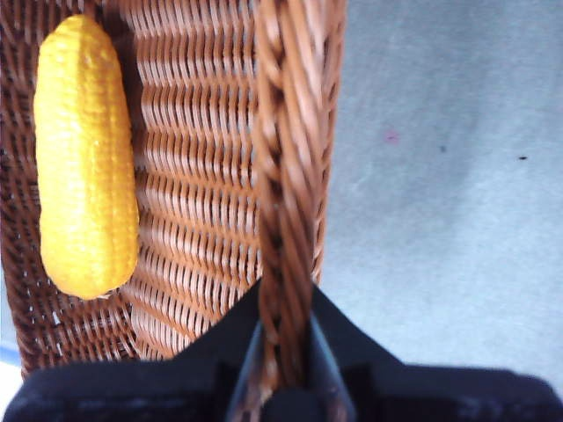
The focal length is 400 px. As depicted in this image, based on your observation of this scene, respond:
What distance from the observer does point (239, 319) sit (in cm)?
9.7

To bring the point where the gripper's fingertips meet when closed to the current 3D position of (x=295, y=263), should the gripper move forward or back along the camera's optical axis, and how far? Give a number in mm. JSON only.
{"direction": "back", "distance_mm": 36}

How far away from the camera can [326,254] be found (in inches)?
12.38

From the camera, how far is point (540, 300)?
11.36 inches

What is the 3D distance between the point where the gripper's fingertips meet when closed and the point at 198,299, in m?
0.081

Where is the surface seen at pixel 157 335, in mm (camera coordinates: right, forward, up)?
(-73, 223, -70)

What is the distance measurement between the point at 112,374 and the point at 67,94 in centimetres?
16.8

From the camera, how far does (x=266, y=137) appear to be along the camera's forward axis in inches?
3.73

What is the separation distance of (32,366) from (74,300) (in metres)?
0.041

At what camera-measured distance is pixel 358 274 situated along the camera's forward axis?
12.28 inches

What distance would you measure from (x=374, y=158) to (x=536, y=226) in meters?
0.123

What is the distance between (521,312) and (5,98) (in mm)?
357

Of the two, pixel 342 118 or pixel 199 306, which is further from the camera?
pixel 342 118

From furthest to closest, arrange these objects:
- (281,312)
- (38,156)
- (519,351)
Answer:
(519,351), (38,156), (281,312)

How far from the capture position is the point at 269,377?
0.099 metres

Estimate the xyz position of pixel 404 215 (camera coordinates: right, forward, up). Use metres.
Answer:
(0.087, 0.298, -0.005)

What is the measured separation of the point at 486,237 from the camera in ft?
0.950

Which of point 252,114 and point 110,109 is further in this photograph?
point 110,109

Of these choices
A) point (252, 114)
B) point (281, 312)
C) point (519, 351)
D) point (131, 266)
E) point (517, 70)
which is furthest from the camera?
point (519, 351)

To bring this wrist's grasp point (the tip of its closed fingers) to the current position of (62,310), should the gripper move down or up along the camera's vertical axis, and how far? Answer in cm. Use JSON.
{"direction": "down", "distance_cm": 3.2}

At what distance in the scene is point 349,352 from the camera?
8.4 centimetres

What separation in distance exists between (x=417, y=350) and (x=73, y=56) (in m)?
0.298

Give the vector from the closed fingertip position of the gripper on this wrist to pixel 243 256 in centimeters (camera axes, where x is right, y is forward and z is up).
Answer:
(-2.0, 4.6, 0.5)

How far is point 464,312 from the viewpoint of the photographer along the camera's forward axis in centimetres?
30.0

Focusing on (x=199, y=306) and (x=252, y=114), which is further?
(x=199, y=306)

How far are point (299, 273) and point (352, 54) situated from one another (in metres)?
0.233

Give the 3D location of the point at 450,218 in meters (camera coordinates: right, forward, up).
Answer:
(0.119, 0.292, -0.006)
